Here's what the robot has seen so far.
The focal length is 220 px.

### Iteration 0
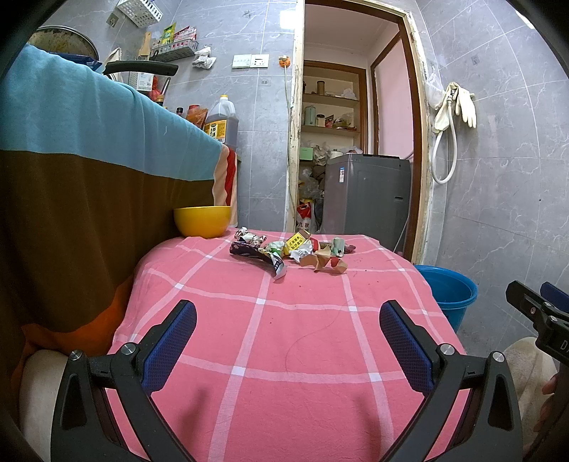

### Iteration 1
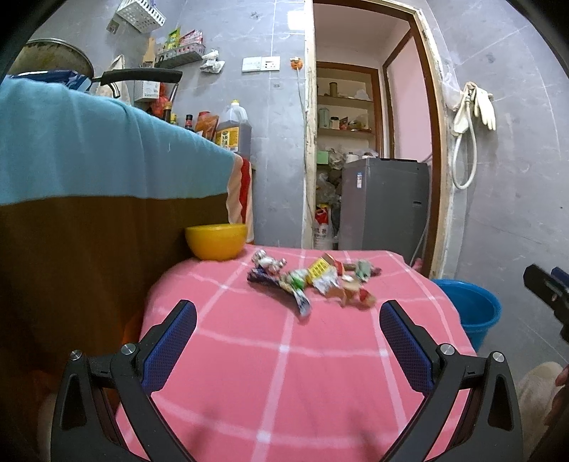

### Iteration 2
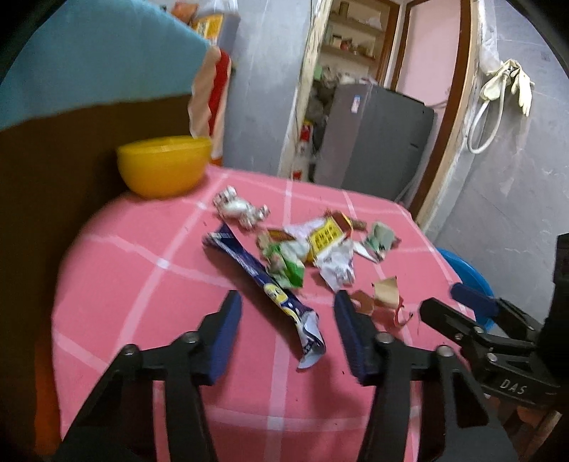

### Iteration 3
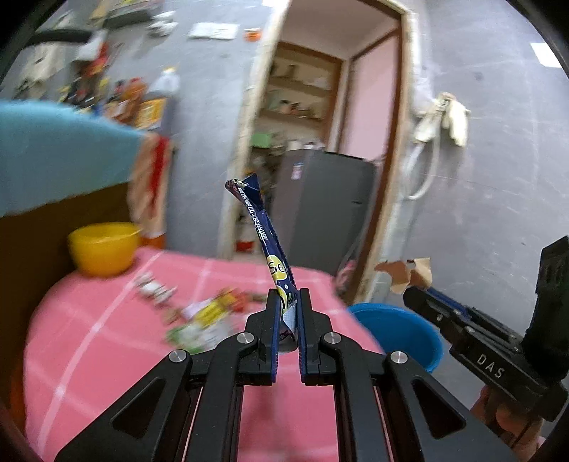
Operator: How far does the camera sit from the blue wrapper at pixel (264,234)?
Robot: 122 millimetres
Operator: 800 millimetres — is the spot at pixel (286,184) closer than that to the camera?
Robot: no
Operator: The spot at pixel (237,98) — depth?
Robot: 654 millimetres
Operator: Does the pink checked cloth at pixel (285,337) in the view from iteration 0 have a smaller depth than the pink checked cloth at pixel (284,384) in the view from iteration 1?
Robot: no
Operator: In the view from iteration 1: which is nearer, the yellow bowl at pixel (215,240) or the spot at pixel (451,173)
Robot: the yellow bowl at pixel (215,240)
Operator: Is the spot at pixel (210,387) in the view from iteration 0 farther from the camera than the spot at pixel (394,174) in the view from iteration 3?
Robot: no
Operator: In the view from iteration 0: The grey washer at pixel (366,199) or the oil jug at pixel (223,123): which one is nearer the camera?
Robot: the oil jug
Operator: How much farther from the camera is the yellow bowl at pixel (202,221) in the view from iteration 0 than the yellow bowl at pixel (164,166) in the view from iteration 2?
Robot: 218 millimetres
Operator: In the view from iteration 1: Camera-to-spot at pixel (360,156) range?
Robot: 2033 millimetres
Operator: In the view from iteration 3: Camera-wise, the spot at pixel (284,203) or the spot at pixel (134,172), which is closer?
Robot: the spot at pixel (134,172)
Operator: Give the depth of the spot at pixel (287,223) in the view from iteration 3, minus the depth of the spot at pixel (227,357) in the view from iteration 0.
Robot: 1199 millimetres
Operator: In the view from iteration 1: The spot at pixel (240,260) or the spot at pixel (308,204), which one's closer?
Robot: the spot at pixel (240,260)
